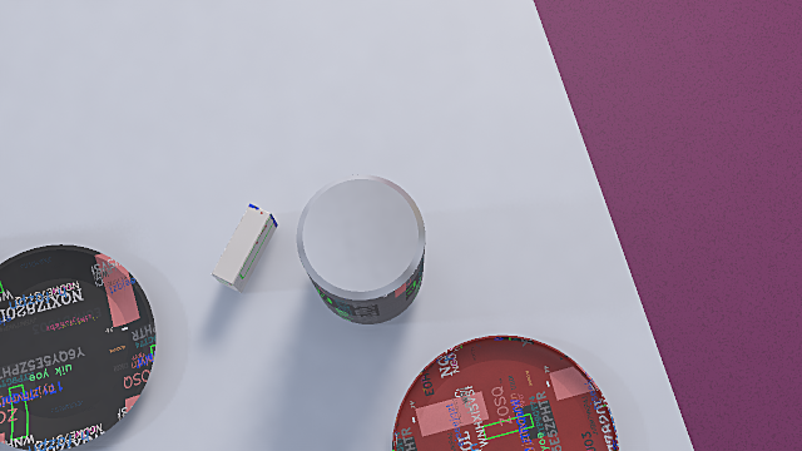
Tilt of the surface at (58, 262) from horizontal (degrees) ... 31
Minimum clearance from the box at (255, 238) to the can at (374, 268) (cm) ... 3
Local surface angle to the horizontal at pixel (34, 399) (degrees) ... 0
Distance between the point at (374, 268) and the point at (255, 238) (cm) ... 12
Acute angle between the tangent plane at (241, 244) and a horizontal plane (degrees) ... 0
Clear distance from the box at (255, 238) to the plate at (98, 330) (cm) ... 5
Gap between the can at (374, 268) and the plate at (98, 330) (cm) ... 11
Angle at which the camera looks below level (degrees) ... 76
